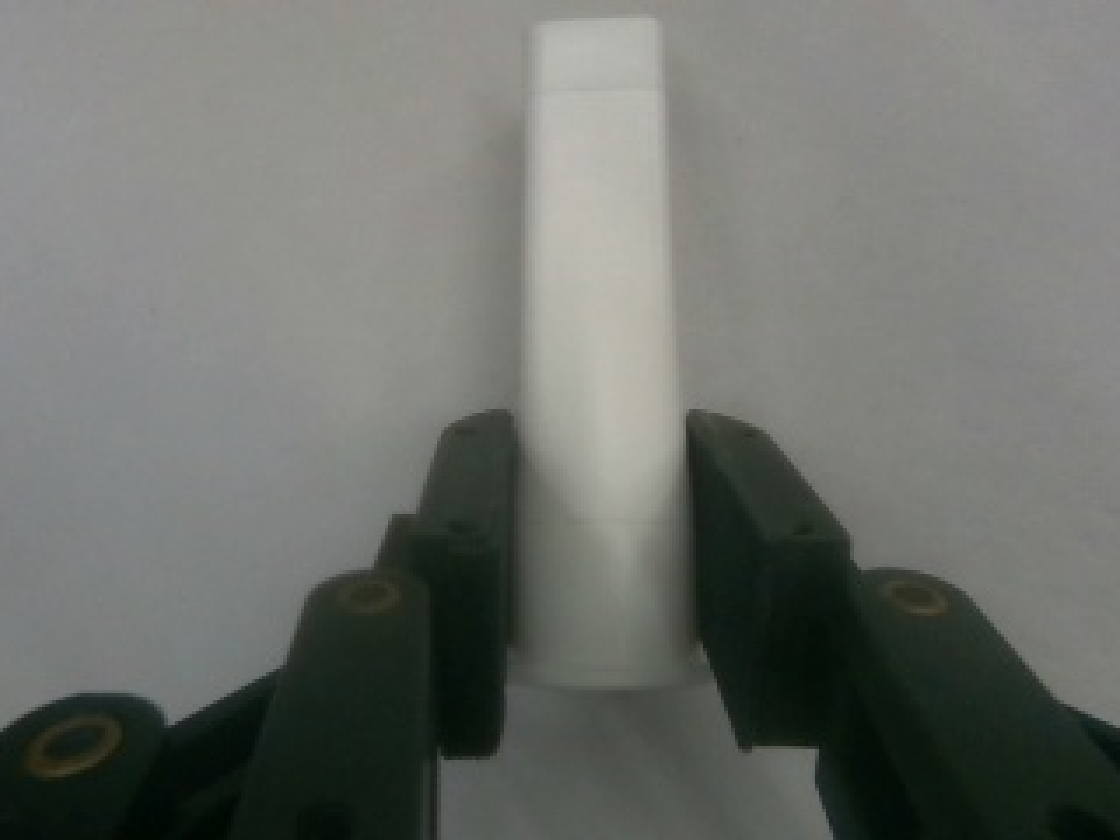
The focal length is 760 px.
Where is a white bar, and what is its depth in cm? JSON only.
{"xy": [596, 264], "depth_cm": 8.3}
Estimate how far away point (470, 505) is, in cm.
7.1
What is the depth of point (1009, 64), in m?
0.126
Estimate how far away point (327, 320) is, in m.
0.121
